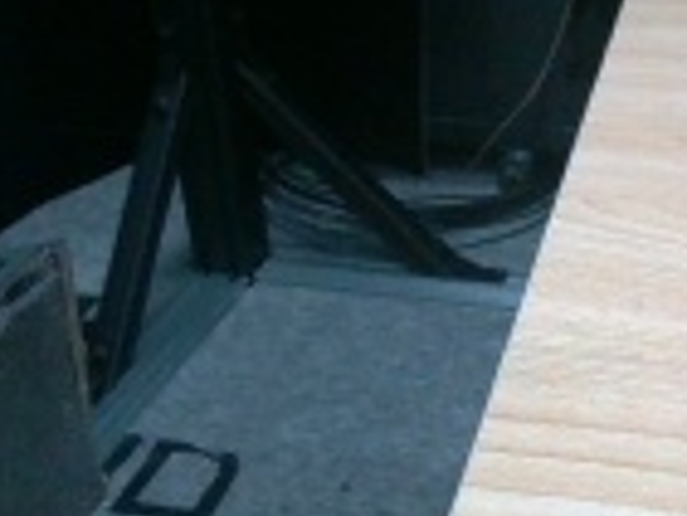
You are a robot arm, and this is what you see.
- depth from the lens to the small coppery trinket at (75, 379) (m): no small coppery trinket visible
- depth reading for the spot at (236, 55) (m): 1.4
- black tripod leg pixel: (192, 85)
